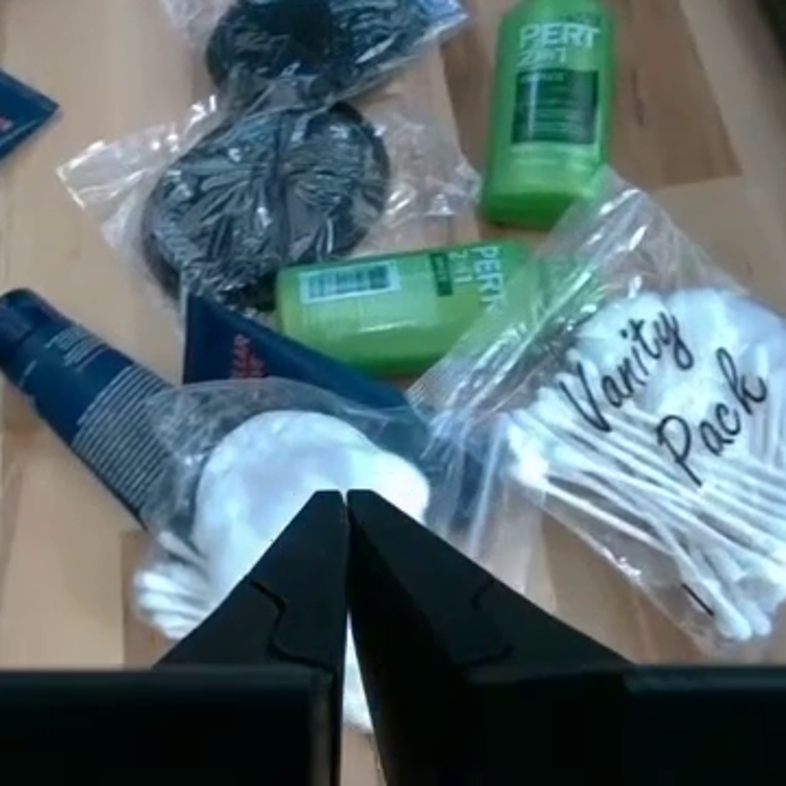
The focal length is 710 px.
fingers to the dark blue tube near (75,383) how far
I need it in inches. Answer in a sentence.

The gap between the jaw tips and the dark blue tube near (75,383) is about 5.7 inches.

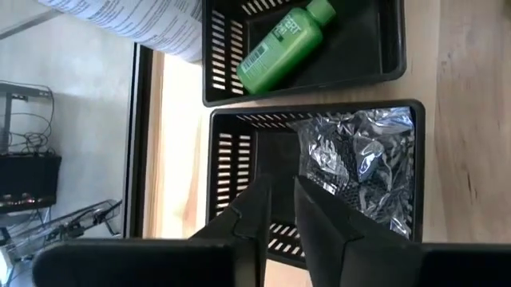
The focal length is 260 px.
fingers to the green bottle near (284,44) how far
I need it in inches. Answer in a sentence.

The gap between the jaw tips and the green bottle near (284,44) is about 5.9 inches.

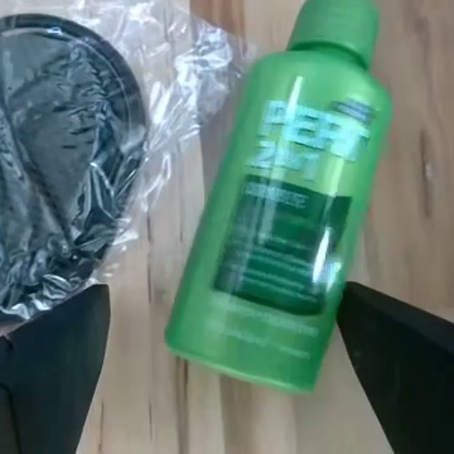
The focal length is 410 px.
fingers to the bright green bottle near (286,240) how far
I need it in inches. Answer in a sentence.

The gap between the jaw tips and the bright green bottle near (286,240) is about 1.0 inches.

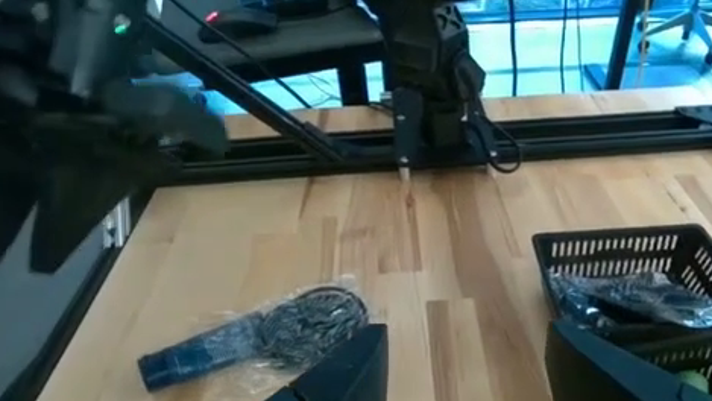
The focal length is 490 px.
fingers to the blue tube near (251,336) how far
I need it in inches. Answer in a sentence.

The gap between the jaw tips and the blue tube near (251,336) is about 13.7 inches.

